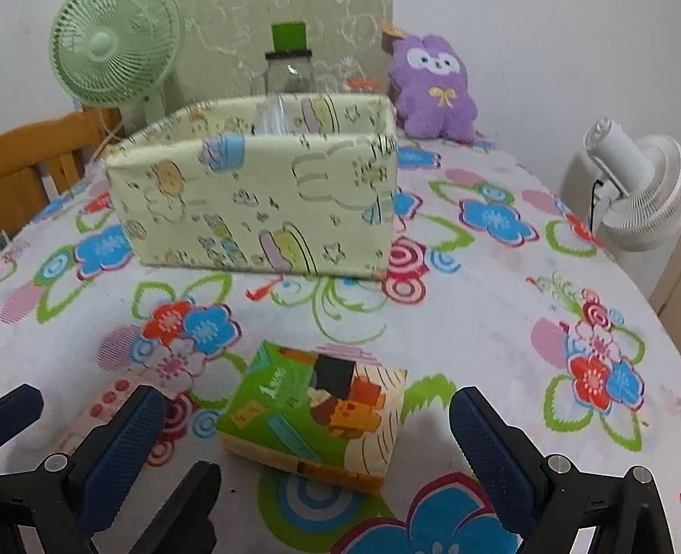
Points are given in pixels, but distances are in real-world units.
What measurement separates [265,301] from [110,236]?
0.20m

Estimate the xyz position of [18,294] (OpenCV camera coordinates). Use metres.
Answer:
(-0.303, 0.013, 0.221)

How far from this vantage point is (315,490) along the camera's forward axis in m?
0.13

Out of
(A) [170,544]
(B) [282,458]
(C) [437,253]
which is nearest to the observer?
(A) [170,544]

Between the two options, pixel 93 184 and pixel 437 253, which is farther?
pixel 93 184

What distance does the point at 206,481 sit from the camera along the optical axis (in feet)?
0.28

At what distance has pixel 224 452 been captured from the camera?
137 millimetres

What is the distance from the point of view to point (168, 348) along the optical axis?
185mm

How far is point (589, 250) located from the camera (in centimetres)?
27.3

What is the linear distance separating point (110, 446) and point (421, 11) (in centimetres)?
71.5

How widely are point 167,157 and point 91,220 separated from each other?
0.23 metres

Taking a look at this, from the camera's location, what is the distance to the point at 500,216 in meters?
0.31

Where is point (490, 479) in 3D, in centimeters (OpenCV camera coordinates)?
(4.3, 5.5, 7.8)

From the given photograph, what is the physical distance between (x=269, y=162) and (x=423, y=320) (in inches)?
5.05

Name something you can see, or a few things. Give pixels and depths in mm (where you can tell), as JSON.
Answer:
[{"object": "purple plush toy", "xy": [433, 86], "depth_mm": 471}, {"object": "green tissue pack", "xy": [315, 417], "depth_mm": 127}, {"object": "flowered cloth", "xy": [506, 300], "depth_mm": 218}, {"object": "green lid", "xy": [289, 37], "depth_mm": 416}, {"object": "white fan", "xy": [640, 187]}, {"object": "open fabric box", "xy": [254, 198], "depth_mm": 197}]

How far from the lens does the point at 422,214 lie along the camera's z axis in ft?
1.01

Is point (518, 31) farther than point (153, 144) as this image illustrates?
Yes

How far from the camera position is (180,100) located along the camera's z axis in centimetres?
57.2
